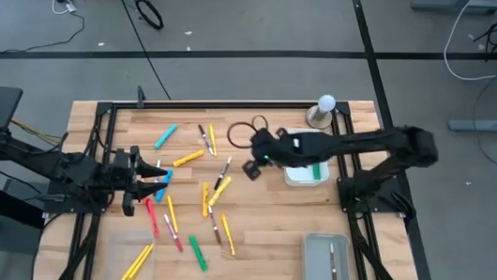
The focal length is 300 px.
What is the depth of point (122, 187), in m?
0.71
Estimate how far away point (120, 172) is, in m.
0.67
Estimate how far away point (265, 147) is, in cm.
73.6
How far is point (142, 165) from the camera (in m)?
0.74
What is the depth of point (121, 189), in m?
0.71
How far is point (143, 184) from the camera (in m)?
0.70
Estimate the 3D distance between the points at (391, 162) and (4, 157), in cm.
102.2
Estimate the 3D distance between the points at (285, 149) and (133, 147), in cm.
38.2
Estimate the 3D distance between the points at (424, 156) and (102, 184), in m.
0.74
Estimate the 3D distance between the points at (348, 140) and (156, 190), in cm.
47.0
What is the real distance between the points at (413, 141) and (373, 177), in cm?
19.2
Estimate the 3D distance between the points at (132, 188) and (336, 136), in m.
0.49
